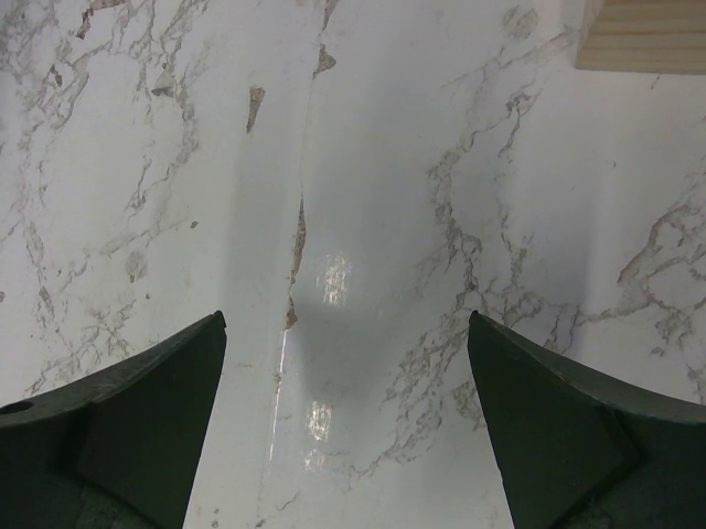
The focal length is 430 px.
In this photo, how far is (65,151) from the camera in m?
0.219

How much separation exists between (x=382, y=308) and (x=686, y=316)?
10.4 centimetres

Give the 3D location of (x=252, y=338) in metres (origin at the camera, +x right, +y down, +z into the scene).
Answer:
(-0.043, 0.032, 0.187)

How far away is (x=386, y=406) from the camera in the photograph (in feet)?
0.557

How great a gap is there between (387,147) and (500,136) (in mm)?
43

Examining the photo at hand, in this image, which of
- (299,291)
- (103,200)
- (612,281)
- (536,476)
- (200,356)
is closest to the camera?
(536,476)

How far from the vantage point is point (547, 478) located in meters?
0.091

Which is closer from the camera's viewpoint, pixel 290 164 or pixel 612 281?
pixel 612 281

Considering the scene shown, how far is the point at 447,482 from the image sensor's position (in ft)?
0.533

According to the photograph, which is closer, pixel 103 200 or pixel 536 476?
pixel 536 476

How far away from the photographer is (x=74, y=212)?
216 mm

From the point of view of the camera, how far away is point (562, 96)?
0.155 meters

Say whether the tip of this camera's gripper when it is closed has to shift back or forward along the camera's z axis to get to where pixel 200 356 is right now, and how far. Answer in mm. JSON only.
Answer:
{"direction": "back", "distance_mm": 24}

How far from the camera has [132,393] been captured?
0.087 metres

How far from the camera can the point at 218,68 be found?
195 millimetres

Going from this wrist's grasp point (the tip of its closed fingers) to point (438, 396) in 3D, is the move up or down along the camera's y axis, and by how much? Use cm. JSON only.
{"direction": "down", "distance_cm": 2.9}

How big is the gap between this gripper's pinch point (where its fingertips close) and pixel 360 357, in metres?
0.030

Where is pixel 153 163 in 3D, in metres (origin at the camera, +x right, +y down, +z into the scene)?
(-0.093, -0.048, 0.203)

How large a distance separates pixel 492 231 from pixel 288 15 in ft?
0.419

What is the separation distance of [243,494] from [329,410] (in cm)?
5.6

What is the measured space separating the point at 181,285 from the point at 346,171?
3.63 inches

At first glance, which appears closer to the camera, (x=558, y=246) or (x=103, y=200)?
(x=558, y=246)

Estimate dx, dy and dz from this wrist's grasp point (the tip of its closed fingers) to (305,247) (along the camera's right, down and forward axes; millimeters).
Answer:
(-17, -28, 32)

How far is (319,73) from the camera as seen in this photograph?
18.1cm

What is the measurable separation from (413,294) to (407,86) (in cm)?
8.3

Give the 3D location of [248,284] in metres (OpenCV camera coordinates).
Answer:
(-0.044, 0.008, 0.188)

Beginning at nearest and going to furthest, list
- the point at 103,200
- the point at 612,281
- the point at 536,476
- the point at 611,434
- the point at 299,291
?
1. the point at 611,434
2. the point at 536,476
3. the point at 612,281
4. the point at 299,291
5. the point at 103,200
